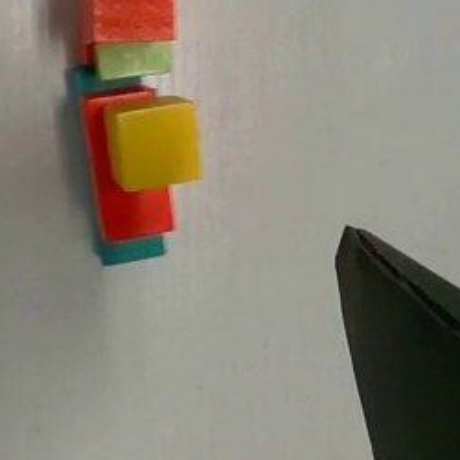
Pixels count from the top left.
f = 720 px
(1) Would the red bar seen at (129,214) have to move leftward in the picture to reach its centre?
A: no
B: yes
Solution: A
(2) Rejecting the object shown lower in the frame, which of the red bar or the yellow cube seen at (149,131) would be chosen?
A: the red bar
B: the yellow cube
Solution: B
